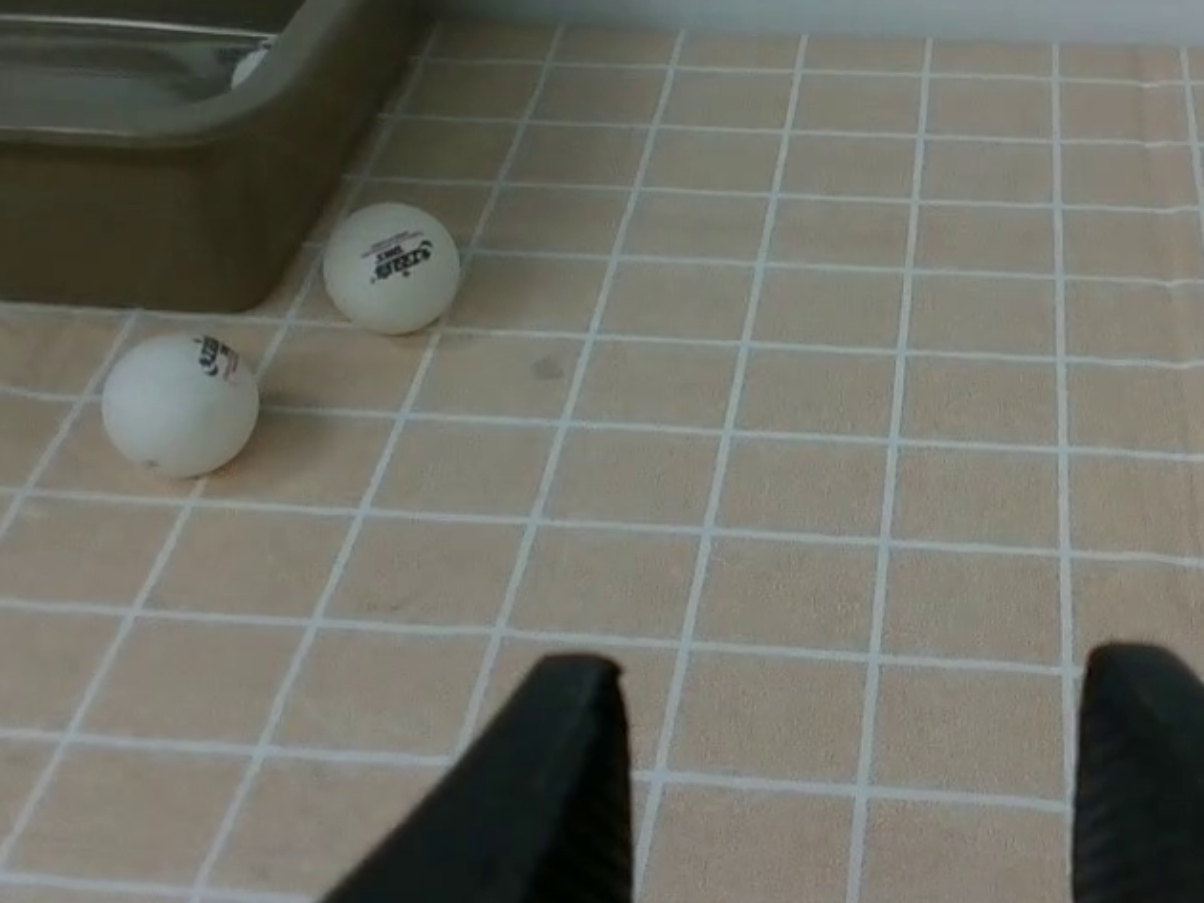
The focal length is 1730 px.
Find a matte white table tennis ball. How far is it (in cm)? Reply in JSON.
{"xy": [387, 253], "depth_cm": 51.1}
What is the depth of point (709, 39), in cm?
66.7
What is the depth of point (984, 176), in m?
0.594
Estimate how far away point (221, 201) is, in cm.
50.4
